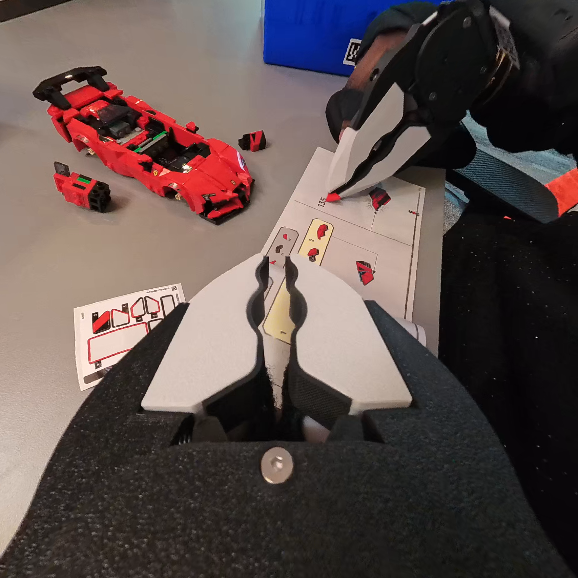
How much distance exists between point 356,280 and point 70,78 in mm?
289

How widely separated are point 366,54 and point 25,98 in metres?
0.329

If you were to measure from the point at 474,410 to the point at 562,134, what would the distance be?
363 mm

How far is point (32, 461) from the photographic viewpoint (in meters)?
0.132

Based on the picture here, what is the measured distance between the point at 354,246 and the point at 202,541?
221 millimetres

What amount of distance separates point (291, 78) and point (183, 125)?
189 millimetres

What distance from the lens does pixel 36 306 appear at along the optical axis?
0.164 m

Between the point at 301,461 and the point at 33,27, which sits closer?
the point at 301,461

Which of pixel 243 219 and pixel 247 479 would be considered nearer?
pixel 247 479

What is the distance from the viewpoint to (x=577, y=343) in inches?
7.38

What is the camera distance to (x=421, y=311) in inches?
8.64

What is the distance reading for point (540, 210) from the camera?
1.280 feet

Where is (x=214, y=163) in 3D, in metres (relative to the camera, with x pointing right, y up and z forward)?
(-0.062, 0.106, 0.219)

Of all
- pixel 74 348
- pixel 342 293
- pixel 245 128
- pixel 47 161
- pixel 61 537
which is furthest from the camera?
pixel 245 128

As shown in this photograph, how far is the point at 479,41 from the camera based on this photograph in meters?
0.190

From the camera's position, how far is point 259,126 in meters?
0.297

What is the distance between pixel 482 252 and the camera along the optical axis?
0.870ft

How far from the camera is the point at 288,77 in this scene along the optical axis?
36.4 centimetres

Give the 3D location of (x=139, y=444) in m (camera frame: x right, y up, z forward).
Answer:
(-0.031, -0.032, 0.057)

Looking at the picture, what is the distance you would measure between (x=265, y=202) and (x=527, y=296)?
0.745 ft

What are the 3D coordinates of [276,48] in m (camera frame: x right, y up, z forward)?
(-0.018, 0.328, 0.353)

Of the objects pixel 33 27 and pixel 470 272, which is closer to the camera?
pixel 470 272

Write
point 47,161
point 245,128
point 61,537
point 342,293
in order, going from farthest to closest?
point 245,128 > point 47,161 > point 342,293 > point 61,537
